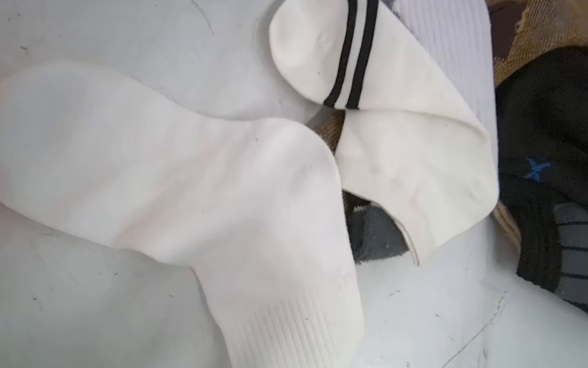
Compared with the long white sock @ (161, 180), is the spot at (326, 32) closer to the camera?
No.

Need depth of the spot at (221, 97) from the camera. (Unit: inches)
7.3 inches.

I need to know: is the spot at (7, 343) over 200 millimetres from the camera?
No.

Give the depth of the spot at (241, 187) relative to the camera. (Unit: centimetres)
16.2 centimetres.

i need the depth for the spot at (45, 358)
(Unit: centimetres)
12.5 centimetres.

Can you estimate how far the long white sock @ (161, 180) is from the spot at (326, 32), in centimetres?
13.0 centimetres.

